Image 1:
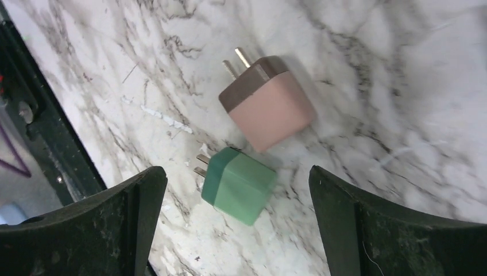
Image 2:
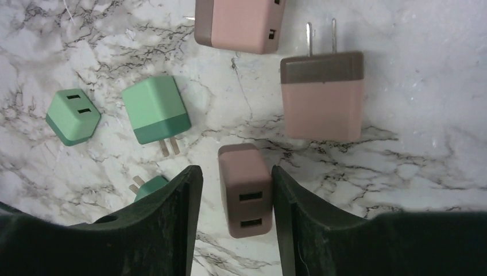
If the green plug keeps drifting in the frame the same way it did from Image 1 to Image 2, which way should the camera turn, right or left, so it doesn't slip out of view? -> Left.
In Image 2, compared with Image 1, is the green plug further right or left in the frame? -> Left.
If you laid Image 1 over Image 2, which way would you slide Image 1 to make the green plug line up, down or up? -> Up.
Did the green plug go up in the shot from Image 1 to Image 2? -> Yes.
